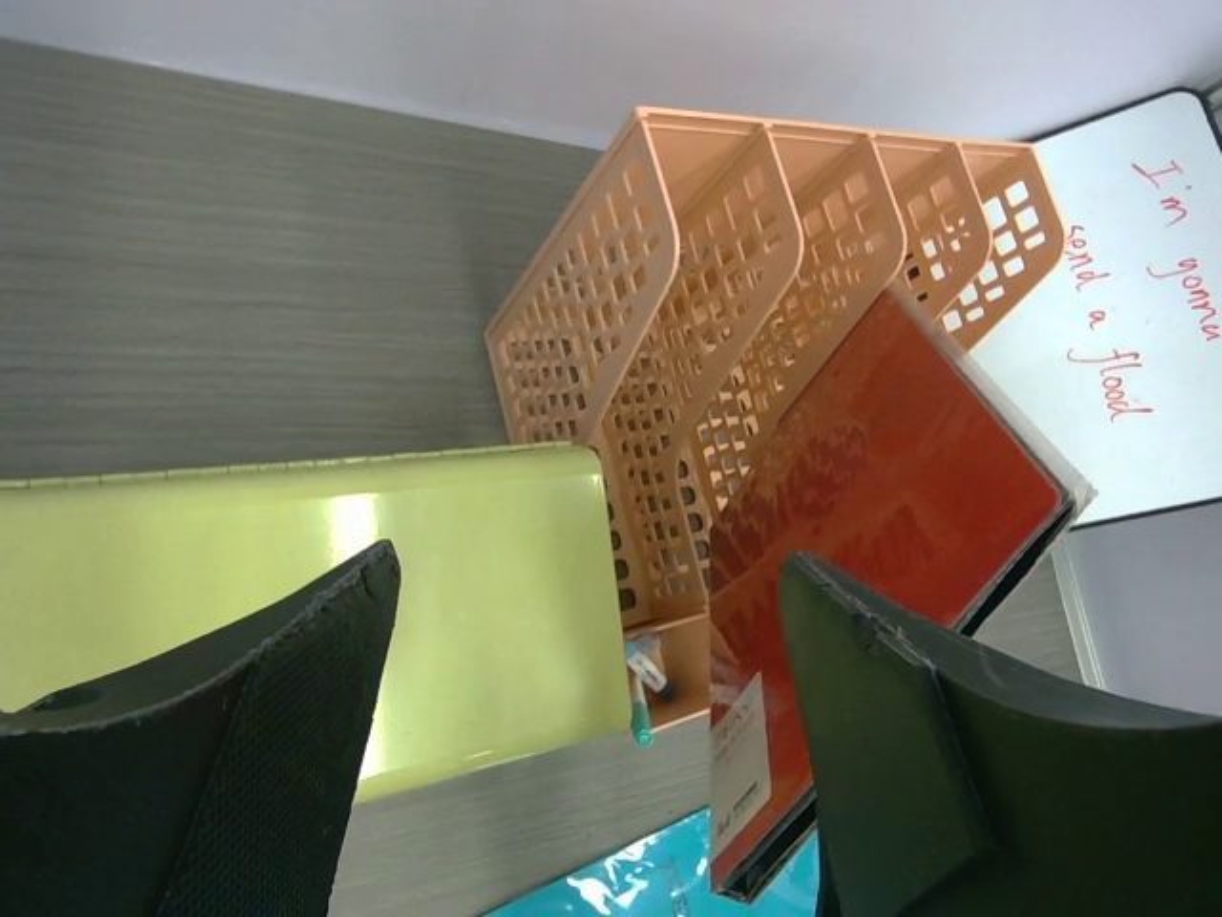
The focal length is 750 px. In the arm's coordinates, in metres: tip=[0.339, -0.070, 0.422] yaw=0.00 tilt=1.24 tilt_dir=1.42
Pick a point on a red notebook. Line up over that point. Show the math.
Red notebook: at (892, 476)
Where the gripper would land: (358, 671)
Gap right in the image ~ 0.187 m
Gap up in the image ~ 0.072 m
Image right, in the arm's axes = (cos(yaw), sin(yaw)) = (cos(0.00), sin(0.00)) = (1.000, 0.000)
Image up, in the arm's axes = (-sin(yaw), cos(yaw)) = (0.000, 1.000)
Move = gap right * image right + gap up * image up = 0.187 * (1.000, 0.000) + 0.072 * (0.000, 1.000) = (0.187, 0.072) m
New position = tip + move = (0.339, -0.070) + (0.187, 0.072) = (0.526, 0.002) m
Distance to move = sqrt(0.187**2 + 0.072**2) = 0.200 m
Lined up before moving (within 0.02 m)? 0.200 >= 0.02, so no
